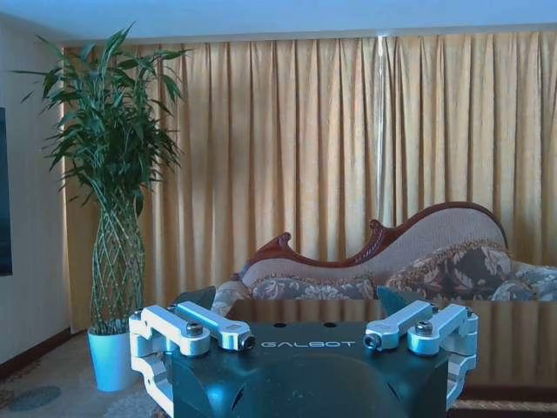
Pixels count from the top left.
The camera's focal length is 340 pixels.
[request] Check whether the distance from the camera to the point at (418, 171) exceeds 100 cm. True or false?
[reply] true
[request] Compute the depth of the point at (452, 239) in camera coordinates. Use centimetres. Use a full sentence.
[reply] Along the camera's viewing axis, the point at (452, 239) is 202 cm out.
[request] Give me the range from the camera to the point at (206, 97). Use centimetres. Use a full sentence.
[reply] Seen from the camera, the point at (206, 97) lies at a depth of 271 cm.
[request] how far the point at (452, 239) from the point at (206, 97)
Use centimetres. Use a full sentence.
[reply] In the real scene, the point at (452, 239) and the point at (206, 97) are separated by 204 cm, point to point.
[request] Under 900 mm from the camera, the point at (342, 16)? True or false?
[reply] false
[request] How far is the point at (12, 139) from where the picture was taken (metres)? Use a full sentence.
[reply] The z-distance from the camera to the point at (12, 139) is 2.27 m.
